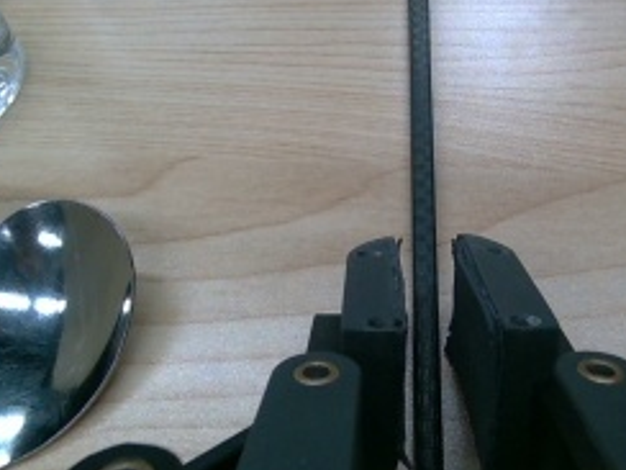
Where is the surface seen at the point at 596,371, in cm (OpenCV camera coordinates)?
(3.6, 1.7, 6.6)

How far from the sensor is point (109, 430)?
110 mm

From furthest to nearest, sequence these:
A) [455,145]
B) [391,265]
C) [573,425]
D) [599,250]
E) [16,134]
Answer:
1. [16,134]
2. [455,145]
3. [599,250]
4. [391,265]
5. [573,425]

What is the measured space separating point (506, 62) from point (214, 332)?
105mm

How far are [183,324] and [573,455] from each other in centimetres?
8.4

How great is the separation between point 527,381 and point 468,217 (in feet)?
0.196

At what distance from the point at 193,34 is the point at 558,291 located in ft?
0.430

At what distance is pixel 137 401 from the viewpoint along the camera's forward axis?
0.113m

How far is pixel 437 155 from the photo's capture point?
0.445 ft

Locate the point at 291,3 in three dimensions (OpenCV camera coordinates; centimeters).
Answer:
(-0.6, -7.2, 17.9)

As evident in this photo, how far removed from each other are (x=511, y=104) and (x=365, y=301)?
88 mm

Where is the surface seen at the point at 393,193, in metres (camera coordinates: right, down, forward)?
(0.019, -0.010, 0.131)

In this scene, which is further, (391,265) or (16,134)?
(16,134)

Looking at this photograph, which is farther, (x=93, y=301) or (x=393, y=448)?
(x=93, y=301)

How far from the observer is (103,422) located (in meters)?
0.111

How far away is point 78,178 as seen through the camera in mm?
150

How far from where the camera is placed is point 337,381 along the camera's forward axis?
6.8 centimetres

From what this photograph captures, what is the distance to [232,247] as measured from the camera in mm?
130

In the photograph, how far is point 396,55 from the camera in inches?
6.25

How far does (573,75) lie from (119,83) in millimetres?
128

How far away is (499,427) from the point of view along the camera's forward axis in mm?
72

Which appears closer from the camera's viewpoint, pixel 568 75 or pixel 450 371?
pixel 450 371

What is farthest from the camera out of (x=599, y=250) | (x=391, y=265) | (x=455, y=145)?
(x=455, y=145)
